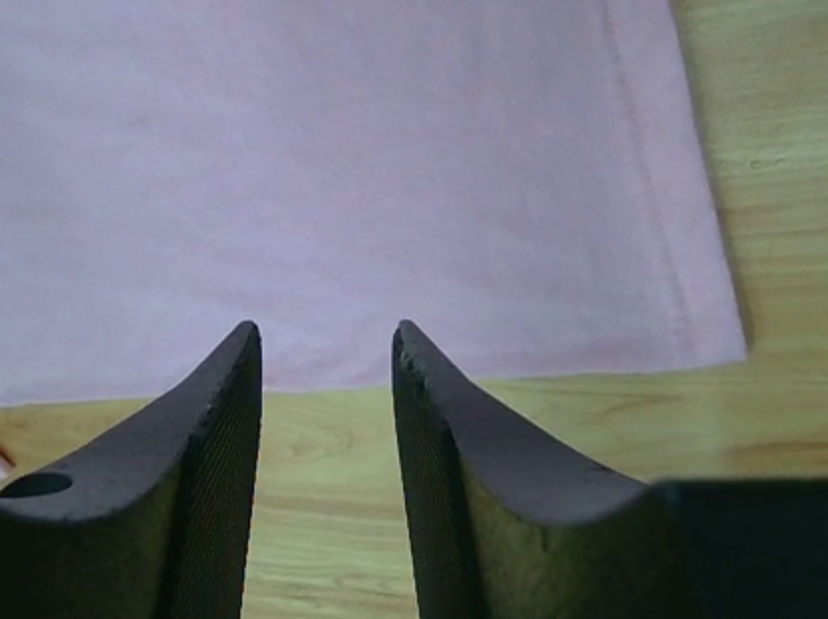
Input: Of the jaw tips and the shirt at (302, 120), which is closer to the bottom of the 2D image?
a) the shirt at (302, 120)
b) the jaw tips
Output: b
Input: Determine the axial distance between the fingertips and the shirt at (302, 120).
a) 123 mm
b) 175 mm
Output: a
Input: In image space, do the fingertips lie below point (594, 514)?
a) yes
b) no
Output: b
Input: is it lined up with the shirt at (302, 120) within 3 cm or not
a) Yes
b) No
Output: b
